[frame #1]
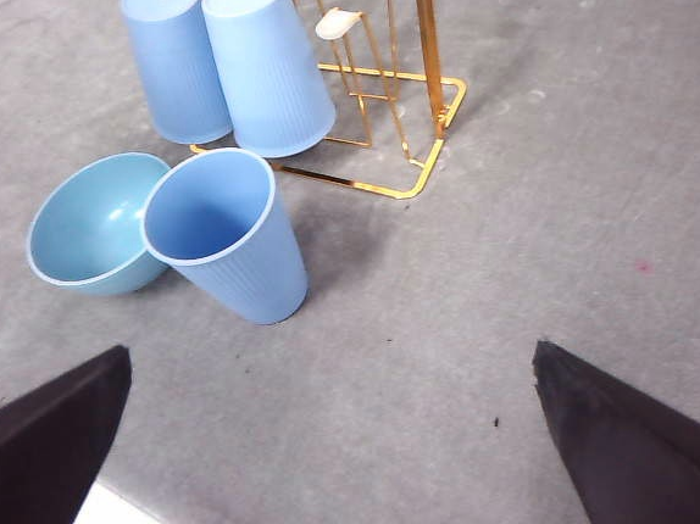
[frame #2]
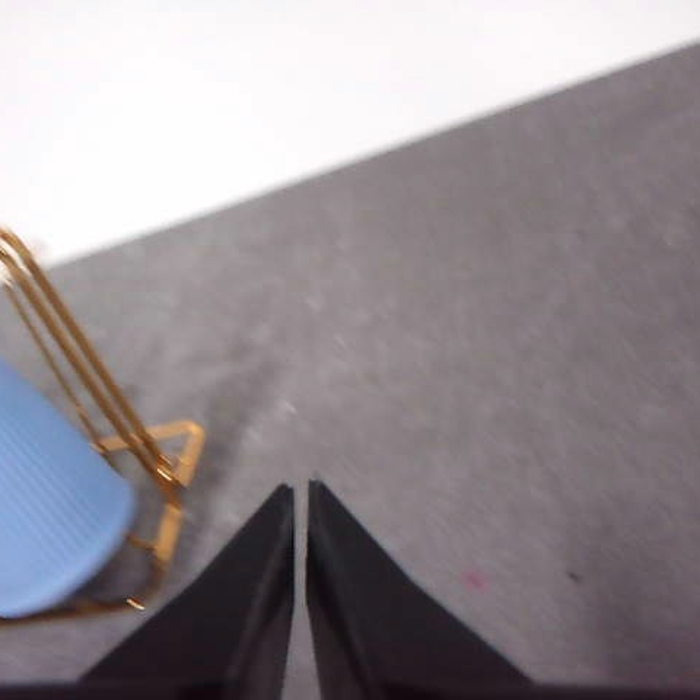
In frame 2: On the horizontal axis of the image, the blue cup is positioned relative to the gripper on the left.
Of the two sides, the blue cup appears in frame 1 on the left.
